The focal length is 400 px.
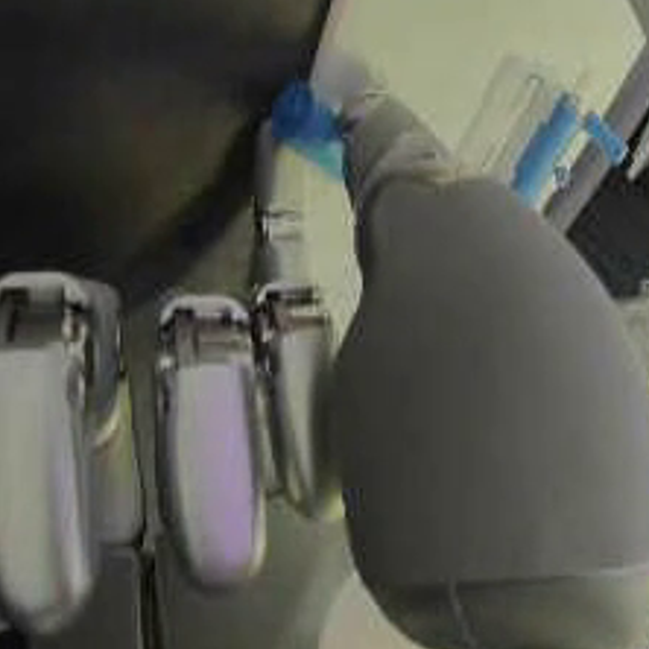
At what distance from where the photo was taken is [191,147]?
0.361 ft

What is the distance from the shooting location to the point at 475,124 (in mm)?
172

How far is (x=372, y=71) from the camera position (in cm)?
11.6

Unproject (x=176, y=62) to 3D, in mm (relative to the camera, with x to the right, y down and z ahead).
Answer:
(-39, -53, 88)

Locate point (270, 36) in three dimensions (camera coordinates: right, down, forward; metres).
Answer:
(-0.016, -0.064, 0.097)

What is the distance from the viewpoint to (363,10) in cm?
9.7

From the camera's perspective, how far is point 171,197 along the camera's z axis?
0.389ft

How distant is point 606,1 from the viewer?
0.17 meters

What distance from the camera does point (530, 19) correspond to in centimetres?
14.0

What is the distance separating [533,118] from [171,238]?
0.601 feet

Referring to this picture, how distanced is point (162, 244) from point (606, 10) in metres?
0.28

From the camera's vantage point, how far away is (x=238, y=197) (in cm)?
13.6

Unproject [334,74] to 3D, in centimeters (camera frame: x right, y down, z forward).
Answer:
(0.3, -6.1, 10.9)

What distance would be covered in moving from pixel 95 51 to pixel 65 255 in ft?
0.18

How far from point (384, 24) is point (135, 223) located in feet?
0.31

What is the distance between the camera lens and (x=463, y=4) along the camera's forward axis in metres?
0.11
